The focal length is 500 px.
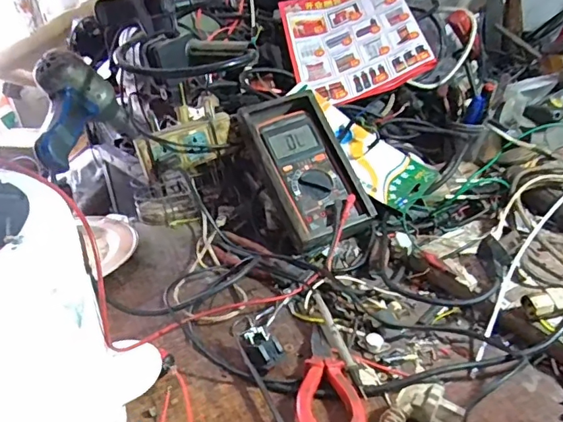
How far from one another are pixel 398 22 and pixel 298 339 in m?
0.568

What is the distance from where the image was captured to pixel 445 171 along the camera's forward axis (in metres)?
0.693

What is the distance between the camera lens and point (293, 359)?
481mm

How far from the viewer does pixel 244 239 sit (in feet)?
2.139

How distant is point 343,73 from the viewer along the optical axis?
812 mm

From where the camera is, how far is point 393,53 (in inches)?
31.17

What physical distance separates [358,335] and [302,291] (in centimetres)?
8.1

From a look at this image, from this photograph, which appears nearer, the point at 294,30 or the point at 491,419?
the point at 491,419

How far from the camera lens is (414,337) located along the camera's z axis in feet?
1.632

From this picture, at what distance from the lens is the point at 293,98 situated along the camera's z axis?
26.75 inches

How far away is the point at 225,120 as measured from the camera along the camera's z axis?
679 millimetres

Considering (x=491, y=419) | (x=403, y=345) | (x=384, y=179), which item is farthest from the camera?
(x=384, y=179)

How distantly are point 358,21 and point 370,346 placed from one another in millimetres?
606

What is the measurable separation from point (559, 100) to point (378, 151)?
321 mm

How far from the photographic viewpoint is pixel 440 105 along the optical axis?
843 millimetres

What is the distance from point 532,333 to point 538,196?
205mm

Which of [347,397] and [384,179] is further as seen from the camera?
[384,179]

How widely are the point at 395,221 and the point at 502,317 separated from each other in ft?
0.683

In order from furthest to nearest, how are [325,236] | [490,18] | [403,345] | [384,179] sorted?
[490,18] → [384,179] → [325,236] → [403,345]

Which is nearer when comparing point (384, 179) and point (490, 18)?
point (384, 179)

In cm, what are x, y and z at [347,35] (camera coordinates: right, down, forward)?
(11.3, -30.0, 86.2)

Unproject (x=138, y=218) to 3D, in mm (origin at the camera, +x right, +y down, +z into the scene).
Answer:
(-210, 11, 738)

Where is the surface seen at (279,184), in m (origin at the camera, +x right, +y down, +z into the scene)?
(-0.002, -0.033, 0.623)
